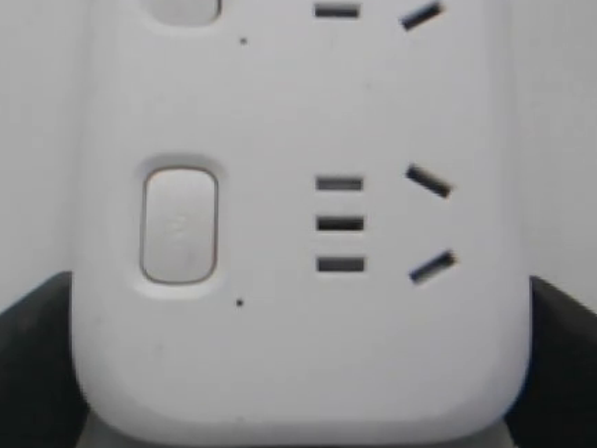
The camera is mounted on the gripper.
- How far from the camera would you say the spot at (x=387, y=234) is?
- It's 9.5 cm away.
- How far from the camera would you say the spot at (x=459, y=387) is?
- It's 9.2 cm away.
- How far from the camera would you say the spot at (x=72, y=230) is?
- It's 12.7 cm away.
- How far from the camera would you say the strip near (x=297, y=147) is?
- It's 9.6 cm away.
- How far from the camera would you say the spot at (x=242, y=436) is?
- It's 9.0 cm away.
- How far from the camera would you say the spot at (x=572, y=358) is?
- It's 9.4 cm away.
